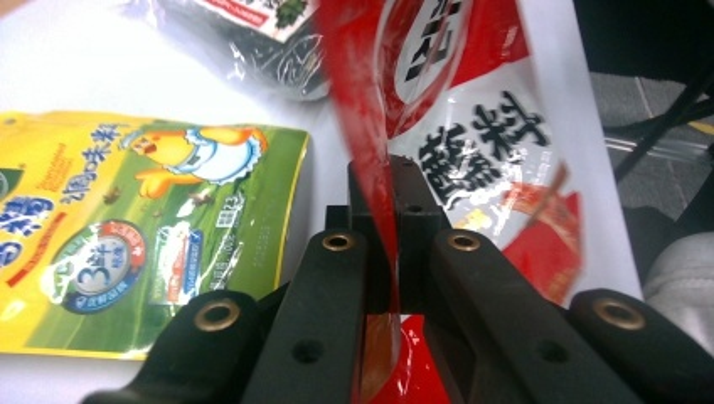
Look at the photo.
point (85,96) camera distance	26 centimetres
point (194,202)/point (231,128) farther from lens	point (231,128)
estimated depth of point (261,344)	6 centimetres
nearer to lens (point (123,216) / point (593,239))	point (123,216)
point (277,160) distance from viewpoint	20 centimetres
Euclidean distance point (194,202) to point (85,96)	16 centimetres
point (593,239) distance from point (261,344)	20 centimetres
